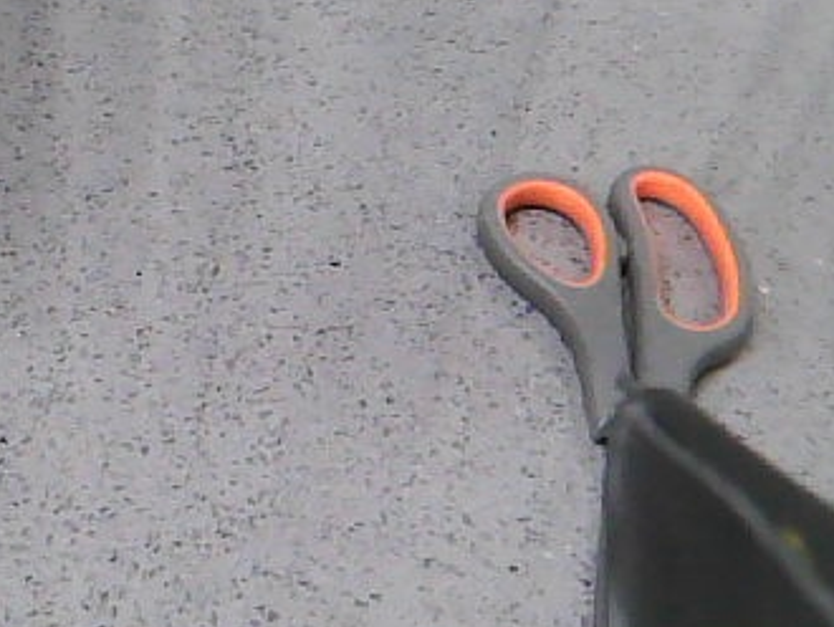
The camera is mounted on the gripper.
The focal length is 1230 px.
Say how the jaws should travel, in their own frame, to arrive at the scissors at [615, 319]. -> Right: 3.9 inches, down: 3.7 inches, forward: 8.1 inches
